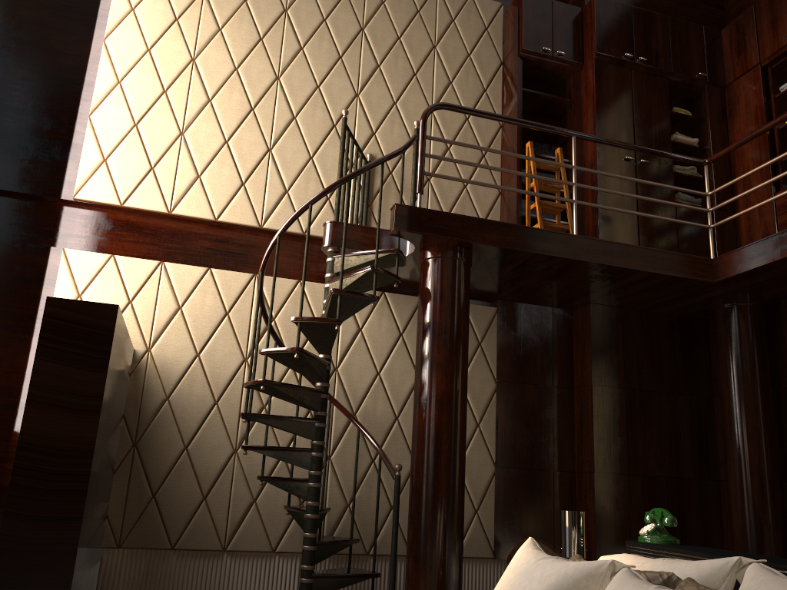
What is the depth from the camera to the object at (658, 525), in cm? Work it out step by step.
Edges: (638, 540), (679, 540)
True size across the view ≈ 16.1 cm
Size in pixels = 679 - 638 = 41 px
Focal length ≈ 680 px
Depth = focal length × true size / size in pixels = 680 × 16.1 / 41 = 267.0 cm
